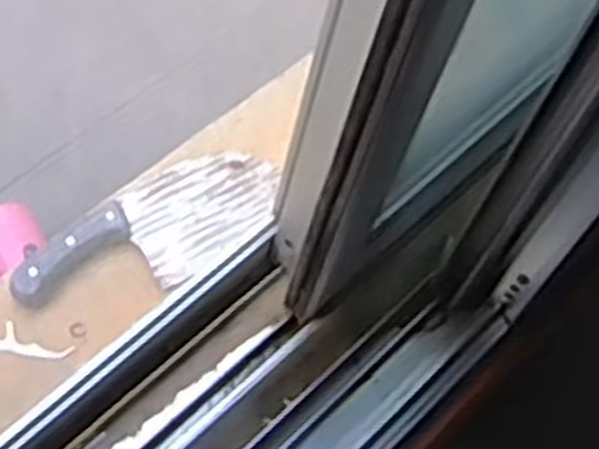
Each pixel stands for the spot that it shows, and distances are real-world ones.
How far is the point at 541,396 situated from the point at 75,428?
1.319 metres

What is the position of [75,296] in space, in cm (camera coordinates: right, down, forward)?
(-17.1, 5.5, 71.3)

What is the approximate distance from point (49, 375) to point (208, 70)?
4.359 ft

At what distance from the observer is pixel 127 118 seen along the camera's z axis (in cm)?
188.2

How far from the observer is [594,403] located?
1815 mm

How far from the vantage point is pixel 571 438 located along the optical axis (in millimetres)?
1799

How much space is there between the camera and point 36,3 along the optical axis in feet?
7.022

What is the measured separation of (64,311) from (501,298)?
32.8cm

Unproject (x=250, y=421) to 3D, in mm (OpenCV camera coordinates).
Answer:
(-36, 139, 676)

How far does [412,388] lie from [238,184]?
8.45 inches

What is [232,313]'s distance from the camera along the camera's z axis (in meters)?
0.714

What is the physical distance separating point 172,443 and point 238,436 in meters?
0.050

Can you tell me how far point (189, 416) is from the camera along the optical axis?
66.4 cm

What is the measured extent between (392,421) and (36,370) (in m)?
0.263

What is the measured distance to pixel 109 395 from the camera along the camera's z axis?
2.190 ft

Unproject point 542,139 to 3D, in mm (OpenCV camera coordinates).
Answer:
(146, -52, 619)

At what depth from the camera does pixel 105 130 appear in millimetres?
1864

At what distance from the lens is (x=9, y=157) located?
1792 millimetres
